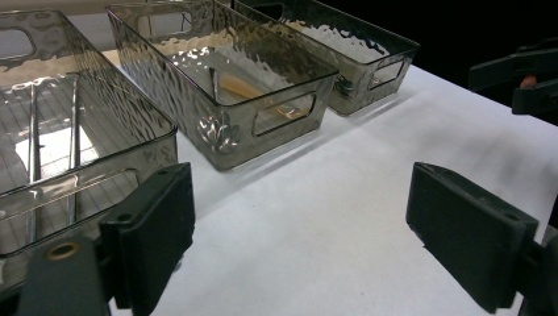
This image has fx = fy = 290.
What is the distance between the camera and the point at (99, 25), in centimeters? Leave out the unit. 41.8
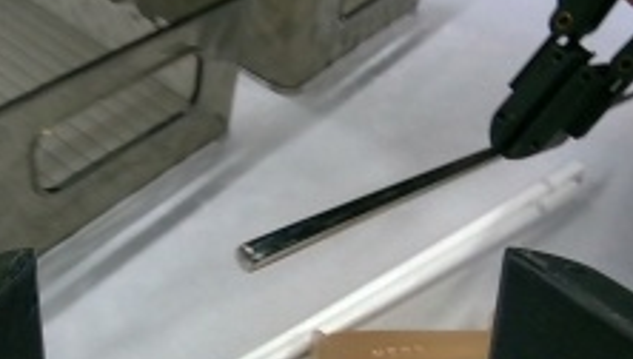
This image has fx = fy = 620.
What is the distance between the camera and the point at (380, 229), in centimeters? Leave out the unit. 28.0
